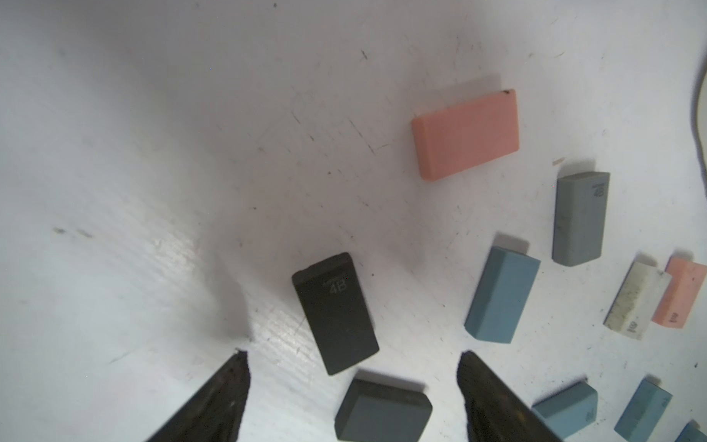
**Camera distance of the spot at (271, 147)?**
0.095 m

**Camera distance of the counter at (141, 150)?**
0.084 m

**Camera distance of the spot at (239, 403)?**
0.089 m

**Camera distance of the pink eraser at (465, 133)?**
0.105 m

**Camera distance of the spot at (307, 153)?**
0.099 m

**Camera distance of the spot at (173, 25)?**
0.079 m

